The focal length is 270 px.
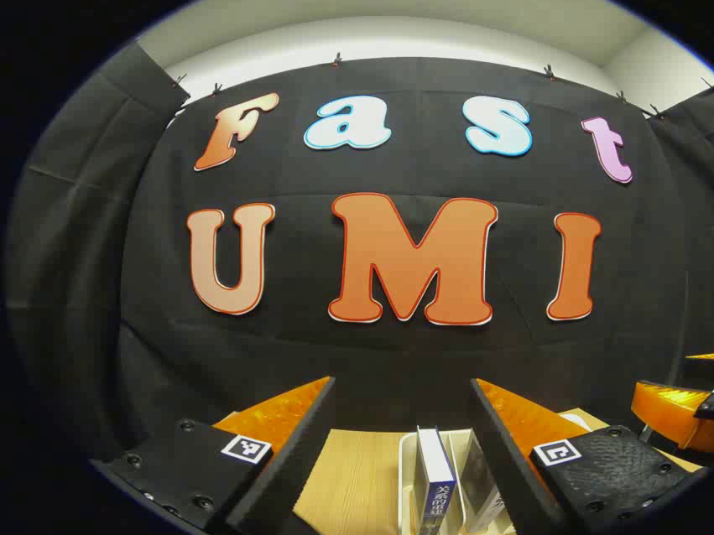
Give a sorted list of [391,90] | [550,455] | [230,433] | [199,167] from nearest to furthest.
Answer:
[550,455], [230,433], [391,90], [199,167]

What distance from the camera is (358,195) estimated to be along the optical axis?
58.2 cm

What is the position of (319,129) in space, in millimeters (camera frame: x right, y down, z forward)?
(-113, -407, 615)

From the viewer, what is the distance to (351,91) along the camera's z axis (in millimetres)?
607

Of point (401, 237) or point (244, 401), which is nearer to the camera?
point (401, 237)

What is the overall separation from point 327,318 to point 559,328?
22.38 inches

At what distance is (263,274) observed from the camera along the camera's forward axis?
0.624 meters

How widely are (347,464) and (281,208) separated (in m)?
0.708

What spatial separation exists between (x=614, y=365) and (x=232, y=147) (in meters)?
1.365

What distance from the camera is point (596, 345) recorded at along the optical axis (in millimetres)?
474

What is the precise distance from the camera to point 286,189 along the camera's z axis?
621 mm

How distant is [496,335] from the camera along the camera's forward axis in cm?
53.6

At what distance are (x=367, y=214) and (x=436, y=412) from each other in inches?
22.86

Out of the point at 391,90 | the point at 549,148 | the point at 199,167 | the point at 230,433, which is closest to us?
the point at 230,433

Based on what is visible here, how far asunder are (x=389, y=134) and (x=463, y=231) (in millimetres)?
326

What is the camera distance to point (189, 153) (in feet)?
2.298

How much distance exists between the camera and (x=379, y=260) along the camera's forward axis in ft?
1.865

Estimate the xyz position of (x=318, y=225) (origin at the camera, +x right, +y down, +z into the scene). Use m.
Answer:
(-0.090, -0.109, 0.602)

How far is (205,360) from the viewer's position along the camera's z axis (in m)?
0.660

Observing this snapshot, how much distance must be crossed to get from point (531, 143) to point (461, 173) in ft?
0.772

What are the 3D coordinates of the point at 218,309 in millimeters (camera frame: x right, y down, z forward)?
(-376, 120, 647)
